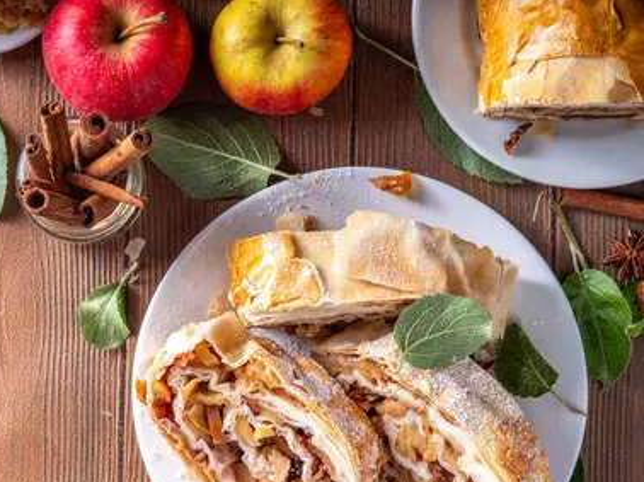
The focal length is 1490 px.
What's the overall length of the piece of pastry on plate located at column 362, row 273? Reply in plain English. Probably 13.3 centimeters.
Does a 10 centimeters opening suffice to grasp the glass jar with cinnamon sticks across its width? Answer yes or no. yes
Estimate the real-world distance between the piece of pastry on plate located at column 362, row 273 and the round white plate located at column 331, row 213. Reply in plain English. The distance is about 6.1 centimeters.
